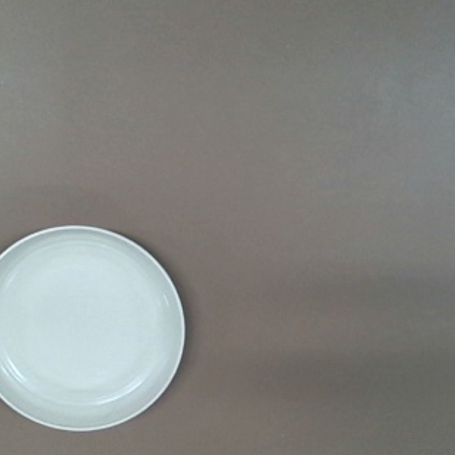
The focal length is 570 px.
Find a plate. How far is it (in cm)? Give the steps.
Position in the image: (77, 315)
Edges: (2, 253), (152, 403)
Size in pixels = sqrt((152 - 2)**2 + (403 - 253)**2) = 212 px
Physical size ~ 20.1 cm
Distance from the camera = focal length * physical size / size in pixels = 570 * 20.1 / 212 = 54.0 cm
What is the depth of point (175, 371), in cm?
56.6
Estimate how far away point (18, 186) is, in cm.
52.5
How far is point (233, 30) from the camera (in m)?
0.496
